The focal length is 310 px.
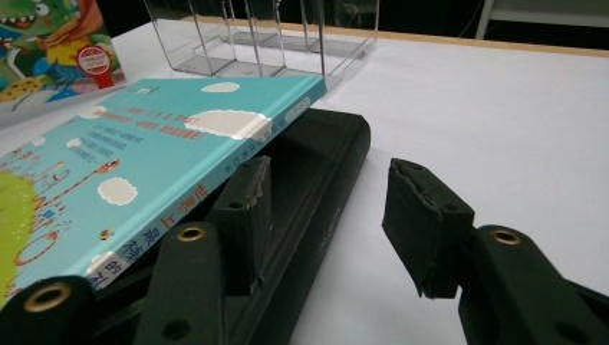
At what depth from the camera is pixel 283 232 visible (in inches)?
6.16

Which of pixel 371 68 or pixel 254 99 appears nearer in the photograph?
pixel 254 99

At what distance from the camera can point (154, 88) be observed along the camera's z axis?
0.946ft

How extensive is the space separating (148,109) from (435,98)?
25.4 centimetres

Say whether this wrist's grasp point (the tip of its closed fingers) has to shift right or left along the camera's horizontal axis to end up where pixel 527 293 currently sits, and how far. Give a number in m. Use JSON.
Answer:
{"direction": "right", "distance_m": 0.030}

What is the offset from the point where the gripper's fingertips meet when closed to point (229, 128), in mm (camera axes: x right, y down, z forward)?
(-47, -29, 49)

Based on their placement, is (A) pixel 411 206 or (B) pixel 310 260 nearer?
(A) pixel 411 206

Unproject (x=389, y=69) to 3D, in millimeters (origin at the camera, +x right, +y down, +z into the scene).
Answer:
(98, -116, 354)

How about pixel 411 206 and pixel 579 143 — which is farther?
pixel 579 143

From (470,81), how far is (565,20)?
157.9 centimetres

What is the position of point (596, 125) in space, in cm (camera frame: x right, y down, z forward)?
(23.1, -3.7, 24.5)

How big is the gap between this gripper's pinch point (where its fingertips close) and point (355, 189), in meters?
0.115

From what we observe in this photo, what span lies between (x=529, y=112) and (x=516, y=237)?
25.6 cm

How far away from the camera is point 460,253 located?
0.073 meters

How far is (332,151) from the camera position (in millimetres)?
198

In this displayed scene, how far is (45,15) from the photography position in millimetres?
323

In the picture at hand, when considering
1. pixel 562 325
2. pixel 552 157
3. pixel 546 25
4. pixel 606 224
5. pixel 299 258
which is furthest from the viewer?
pixel 546 25

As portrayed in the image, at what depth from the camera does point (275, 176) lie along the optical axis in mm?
187

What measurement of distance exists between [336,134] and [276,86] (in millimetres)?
53

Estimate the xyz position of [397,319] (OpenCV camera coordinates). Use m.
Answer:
(0.046, 0.073, 0.155)

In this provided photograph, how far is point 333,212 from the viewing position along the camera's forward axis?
178mm

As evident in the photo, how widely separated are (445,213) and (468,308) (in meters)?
0.022

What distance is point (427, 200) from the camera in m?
0.078

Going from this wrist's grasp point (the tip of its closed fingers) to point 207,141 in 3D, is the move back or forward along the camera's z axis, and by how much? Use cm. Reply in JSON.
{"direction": "forward", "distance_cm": 4.7}

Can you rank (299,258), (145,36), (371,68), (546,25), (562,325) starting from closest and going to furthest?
1. (562,325)
2. (299,258)
3. (371,68)
4. (145,36)
5. (546,25)

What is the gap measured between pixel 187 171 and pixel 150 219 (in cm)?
2.8

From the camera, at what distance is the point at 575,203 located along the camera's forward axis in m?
0.193
